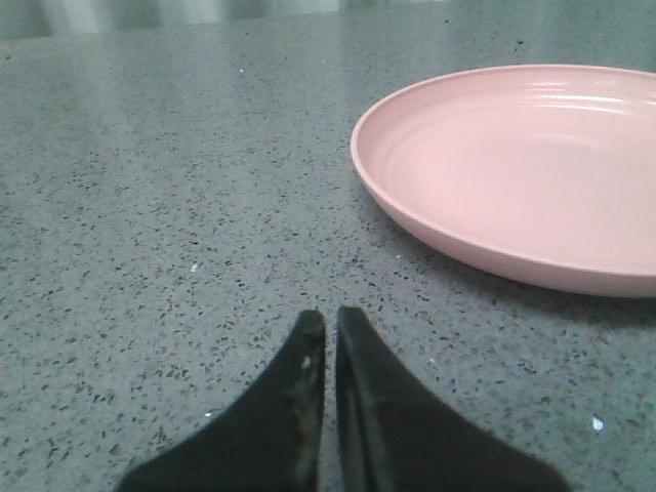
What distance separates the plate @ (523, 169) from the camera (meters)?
0.268 m.
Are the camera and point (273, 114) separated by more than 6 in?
Yes.
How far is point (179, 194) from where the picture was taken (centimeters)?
27.2 cm.
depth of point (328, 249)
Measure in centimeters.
22.4 cm.
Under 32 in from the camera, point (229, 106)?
Yes.
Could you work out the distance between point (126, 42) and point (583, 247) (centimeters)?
51.8 cm.
